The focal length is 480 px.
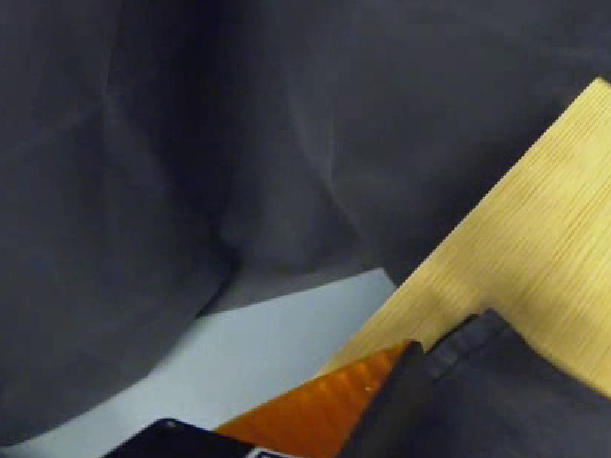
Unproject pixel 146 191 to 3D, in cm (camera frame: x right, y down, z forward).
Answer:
(-20.8, -4.2, 57.9)

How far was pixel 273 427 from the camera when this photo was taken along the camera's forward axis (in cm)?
11.4

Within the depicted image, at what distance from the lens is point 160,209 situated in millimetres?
632

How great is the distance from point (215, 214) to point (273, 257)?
19.4 cm

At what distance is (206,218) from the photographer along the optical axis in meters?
0.71

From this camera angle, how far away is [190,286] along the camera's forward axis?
0.88 meters

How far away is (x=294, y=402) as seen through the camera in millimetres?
128

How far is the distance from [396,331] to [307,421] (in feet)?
0.55

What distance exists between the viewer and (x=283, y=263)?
35.36 inches

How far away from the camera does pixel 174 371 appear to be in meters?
1.09

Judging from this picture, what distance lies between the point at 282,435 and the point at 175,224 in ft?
1.99

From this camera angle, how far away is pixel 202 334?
3.664 feet

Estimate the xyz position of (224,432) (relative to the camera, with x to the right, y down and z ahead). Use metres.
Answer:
(-0.027, 0.056, 0.112)

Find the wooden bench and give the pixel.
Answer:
[582,199]
